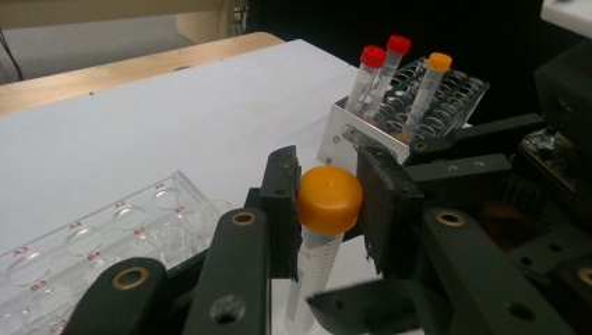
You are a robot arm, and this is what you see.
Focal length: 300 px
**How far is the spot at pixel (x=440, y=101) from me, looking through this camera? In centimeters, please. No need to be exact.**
34

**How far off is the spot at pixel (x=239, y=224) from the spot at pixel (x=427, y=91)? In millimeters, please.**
299

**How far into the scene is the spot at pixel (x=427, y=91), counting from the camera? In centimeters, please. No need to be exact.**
31

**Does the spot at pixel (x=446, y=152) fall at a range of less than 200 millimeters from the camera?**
yes

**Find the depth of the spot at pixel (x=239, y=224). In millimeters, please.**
70

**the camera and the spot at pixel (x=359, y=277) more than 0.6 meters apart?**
no

